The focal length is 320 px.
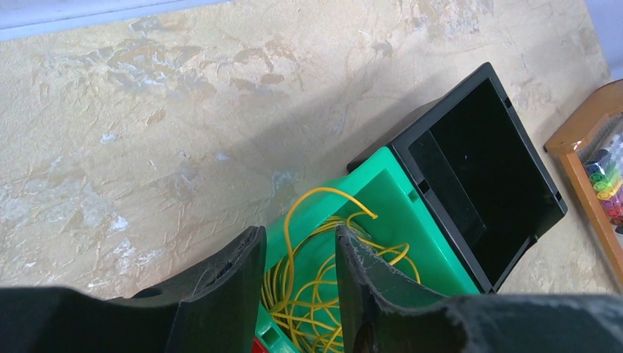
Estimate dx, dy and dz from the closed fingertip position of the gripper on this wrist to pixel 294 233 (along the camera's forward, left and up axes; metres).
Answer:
(0.005, 0.003, -0.001)

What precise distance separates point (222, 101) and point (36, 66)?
4.27 inches

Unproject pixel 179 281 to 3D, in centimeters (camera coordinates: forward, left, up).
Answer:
(8.2, 3.6, -2.6)

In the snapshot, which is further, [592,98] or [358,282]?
[592,98]

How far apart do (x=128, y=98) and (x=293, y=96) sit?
11.6 centimetres

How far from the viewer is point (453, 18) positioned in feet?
1.127

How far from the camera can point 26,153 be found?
18.0 centimetres

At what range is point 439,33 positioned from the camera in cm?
33.2

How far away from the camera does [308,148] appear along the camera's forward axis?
0.832ft

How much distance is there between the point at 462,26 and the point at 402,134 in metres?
0.240

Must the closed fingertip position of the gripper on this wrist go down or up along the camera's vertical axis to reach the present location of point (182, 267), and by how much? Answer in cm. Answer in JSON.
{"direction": "down", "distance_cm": 3.3}

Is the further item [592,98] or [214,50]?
[592,98]

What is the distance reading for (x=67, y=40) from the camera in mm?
194

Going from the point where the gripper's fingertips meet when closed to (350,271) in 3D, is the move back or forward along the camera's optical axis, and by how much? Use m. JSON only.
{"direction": "back", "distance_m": 0.057}

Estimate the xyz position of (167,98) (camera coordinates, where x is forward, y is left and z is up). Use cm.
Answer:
(21.4, 10.2, 5.5)

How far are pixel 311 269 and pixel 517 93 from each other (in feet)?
1.082

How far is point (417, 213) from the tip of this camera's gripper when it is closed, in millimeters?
81

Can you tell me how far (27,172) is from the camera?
0.179m

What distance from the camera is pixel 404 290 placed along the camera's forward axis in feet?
0.242

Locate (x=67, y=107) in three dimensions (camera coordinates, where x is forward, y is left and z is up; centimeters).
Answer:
(19.0, 15.2, 4.4)

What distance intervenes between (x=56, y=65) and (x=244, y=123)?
0.384 feet

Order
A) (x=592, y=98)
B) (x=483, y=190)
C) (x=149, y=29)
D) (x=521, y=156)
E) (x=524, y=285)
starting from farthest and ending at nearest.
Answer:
(x=592, y=98) > (x=524, y=285) > (x=483, y=190) > (x=521, y=156) > (x=149, y=29)

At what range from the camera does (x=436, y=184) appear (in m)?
0.301

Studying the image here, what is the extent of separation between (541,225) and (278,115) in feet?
0.804

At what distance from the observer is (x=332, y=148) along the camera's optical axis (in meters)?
0.263

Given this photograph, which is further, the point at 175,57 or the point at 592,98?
the point at 592,98

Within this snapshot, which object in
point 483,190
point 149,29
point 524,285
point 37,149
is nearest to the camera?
point 37,149
